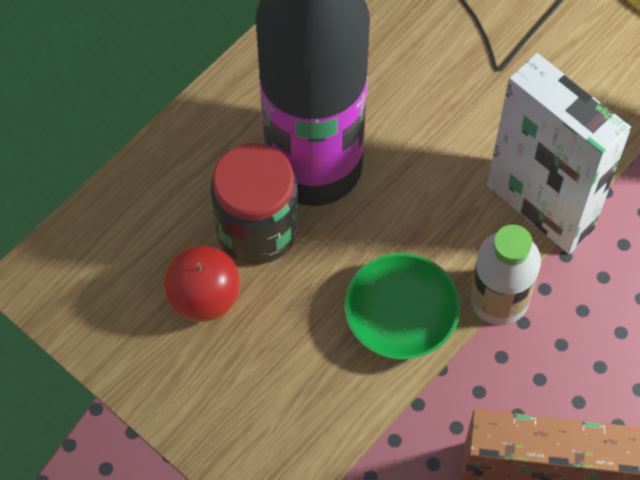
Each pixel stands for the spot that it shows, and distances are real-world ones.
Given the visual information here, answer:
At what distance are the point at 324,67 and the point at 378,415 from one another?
0.308 m

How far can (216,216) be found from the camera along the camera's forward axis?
1.335m

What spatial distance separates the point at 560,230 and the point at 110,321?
39.5 centimetres

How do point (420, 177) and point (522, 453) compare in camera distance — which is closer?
point (522, 453)

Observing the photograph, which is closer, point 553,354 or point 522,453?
point 522,453

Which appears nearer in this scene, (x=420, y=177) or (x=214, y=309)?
(x=214, y=309)

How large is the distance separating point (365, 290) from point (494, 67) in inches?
10.17

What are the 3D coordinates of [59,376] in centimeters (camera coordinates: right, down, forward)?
(-34.7, 18.2, 211.6)

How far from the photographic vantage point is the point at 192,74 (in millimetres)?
2316

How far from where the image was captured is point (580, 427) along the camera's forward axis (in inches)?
48.55

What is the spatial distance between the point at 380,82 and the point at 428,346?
0.269 m

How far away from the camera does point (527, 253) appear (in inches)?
49.81

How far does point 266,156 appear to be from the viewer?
1.316 m

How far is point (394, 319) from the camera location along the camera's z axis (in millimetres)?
1358

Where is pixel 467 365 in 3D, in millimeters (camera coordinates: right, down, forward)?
(125, 106, 1345)

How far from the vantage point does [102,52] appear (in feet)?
7.652

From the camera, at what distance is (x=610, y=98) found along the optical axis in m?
1.456
